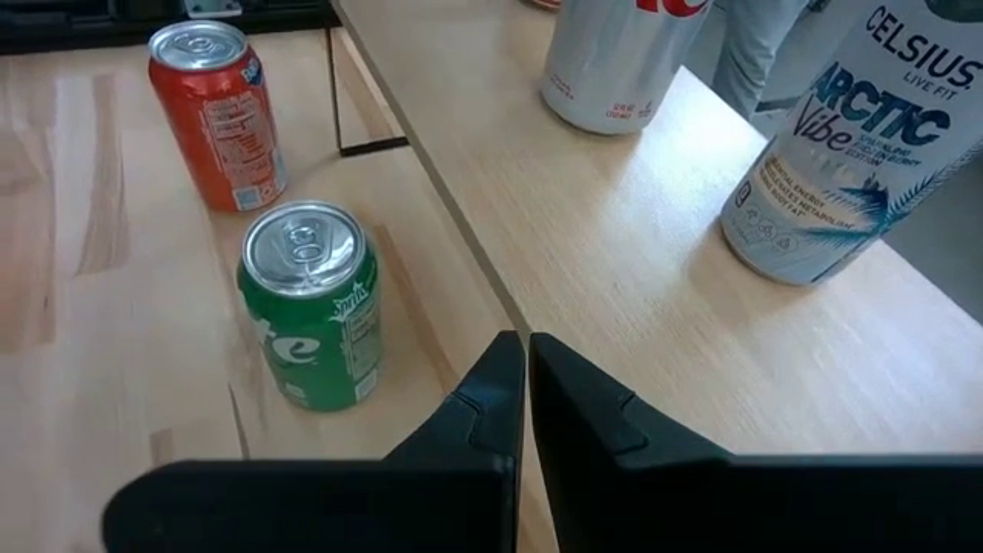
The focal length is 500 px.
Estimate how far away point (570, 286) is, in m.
0.20
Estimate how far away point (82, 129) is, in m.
0.41
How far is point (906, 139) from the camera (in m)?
0.16
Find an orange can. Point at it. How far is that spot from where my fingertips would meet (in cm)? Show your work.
Where the fingertips would meet: at (535, 356), depth ≈ 10.9 cm
Orange can: at (215, 114), depth ≈ 30.5 cm
Forward = object depth − fingertip depth = 30.5 − 10.9 = 19.6 cm
Right of the fingertips ≈ -17.8 cm
Down from the fingertips ≈ -11.5 cm
Distance = √(forward² + right² + down²) = √(19.6² + (-17.8)² + (-11.5)²) = 28.9 cm
